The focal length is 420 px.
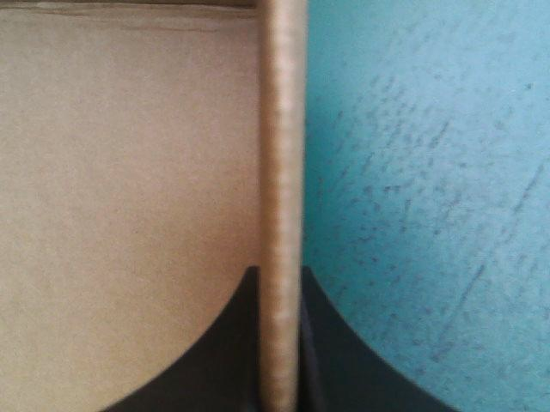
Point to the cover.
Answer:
[129,172]

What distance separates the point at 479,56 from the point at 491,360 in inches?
5.77

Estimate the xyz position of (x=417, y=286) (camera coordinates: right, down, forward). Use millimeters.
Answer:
(71, 50, 212)

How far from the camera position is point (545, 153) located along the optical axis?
7.90 inches

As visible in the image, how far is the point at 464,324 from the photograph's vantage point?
0.207 metres

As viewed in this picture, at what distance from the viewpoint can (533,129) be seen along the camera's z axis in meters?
0.202

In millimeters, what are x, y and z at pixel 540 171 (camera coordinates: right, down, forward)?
(125, -7, 201)

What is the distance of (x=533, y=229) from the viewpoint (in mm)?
201

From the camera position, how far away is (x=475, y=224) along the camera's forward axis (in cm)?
20.7

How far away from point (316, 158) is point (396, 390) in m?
0.166

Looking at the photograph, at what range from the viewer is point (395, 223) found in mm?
215

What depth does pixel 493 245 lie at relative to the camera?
205 mm

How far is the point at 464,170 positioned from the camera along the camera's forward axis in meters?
0.209

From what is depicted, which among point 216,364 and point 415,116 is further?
point 415,116

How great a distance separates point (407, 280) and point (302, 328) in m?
0.142

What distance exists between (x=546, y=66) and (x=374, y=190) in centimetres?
9.8

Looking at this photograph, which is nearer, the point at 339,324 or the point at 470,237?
the point at 339,324
